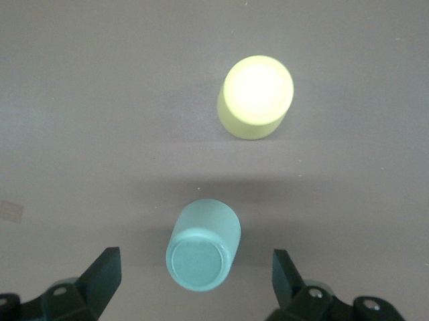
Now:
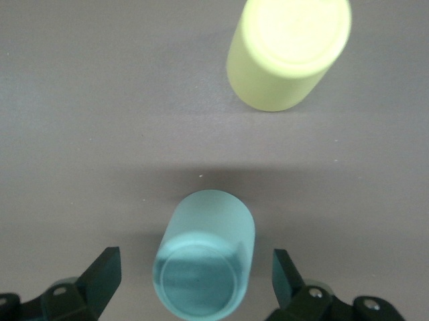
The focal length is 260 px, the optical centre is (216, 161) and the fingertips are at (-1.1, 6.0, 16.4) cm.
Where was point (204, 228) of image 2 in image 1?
[202, 226]
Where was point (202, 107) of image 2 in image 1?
[199, 136]
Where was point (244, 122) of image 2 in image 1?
[231, 147]
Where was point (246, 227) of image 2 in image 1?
[232, 226]
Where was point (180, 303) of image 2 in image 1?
[186, 277]
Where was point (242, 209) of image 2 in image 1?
[231, 213]
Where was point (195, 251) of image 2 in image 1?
[196, 241]
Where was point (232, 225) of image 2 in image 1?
[221, 224]
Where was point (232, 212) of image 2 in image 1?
[223, 215]
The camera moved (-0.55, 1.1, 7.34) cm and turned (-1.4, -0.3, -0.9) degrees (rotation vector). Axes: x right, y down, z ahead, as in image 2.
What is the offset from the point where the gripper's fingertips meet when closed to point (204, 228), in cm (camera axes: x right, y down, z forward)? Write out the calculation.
In image 1: (202, 226)
Lens distortion: small
Without the rotation = (202, 226) rotated by (1.4, 0.3, 0.9) degrees = (202, 219)
Parallax in y = 219 - 228 = -9 px, too small to triangulate
Estimated depth: about 15.3 cm
Right of the camera = (x - centre x) * depth / focal length = (204 - 216) * 15.3 / 260 = -0.7 cm
Down from the camera = (y - centre y) * depth / focal length = (228 - 161) * 15.3 / 260 = 3.9 cm
Offset = (right, down, depth) - fingertips = (-0.7, 3.9, 15.3) - (-1.1, 6.0, 16.4) = (0.4, -2.1, -1.1) cm
Would closing now pinch that exact spot? no
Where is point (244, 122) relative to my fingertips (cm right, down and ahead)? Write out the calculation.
In image 1: (231, 147)
Lens distortion: small
Without the rotation = (231, 147) rotated by (1.4, 0.3, 0.9) degrees = (233, 141)
Parallax in y = 141 - 122 = 19 px
Pixels from centre = 141 - 161 = -20 px
Depth = (focal length * move down - pixels from centre * move ahead) / parallax = (260 * 1.1 - (-20) * 7.34) / 19 = (286 - (-146.8)) / 19 = 432.8 / 19 = 22.8 cm
Right of the camera = (x - centre x) * depth / focal length = (244 - 216) * 22.8 / 260 = 2.5 cm
Down from the camera = (y - centre y) * depth / focal length = (122 - 161) * 22.8 / 260 = -3.4 cm
Offset = (right, down, depth) - fingertips = (2.5, -3.4, 22.8) - (-1.1, 6.0, 16.4) = (3.6, -9.4, 6.4) cm
Would closing now pinch that exact spot? no
